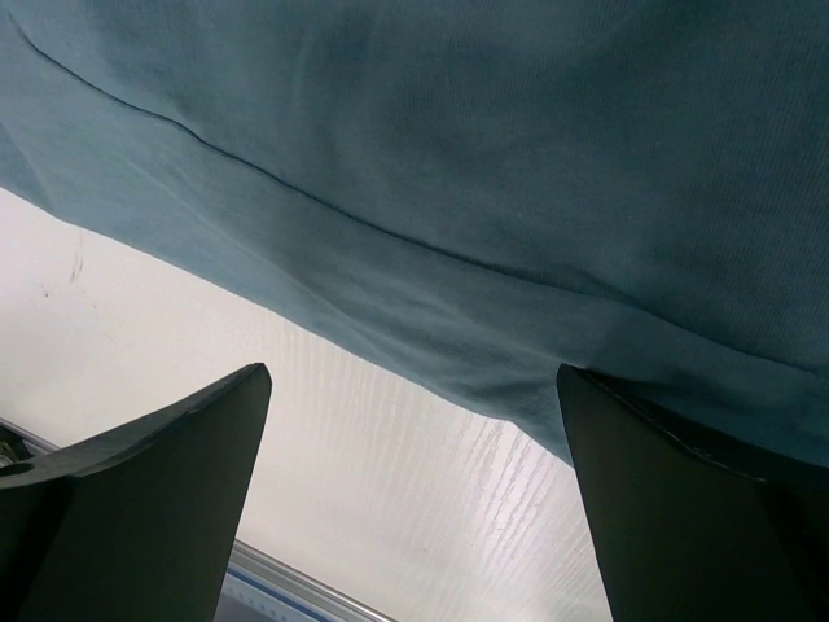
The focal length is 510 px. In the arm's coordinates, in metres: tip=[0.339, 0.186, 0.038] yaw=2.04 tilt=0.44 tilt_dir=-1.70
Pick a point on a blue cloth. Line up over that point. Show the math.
Blue cloth: pixel (490, 193)
Spot straight below the gripper: (422, 357)
Error right in the image ~ 0.018 m
Error up in the image ~ 0.059 m
Image right, in the arm's axes = (cos(yaw), sin(yaw)) = (cos(2.04), sin(2.04)) = (-0.452, 0.892)
Image up, in the arm's axes = (-sin(yaw), cos(yaw)) = (-0.892, -0.452)
Move = error right * image right + error up * image up = 0.018 * (-0.452, 0.892) + 0.059 * (-0.892, -0.452) = (-0.061, -0.011) m
New position = tip + move = (0.339, 0.186) + (-0.061, -0.011) = (0.278, 0.175) m
Length of the move = sqrt((-0.061)**2 + (-0.011)**2) = 0.062 m
Lined up to begin with (within 0.02 m)? 0.062 >= 0.02, so no
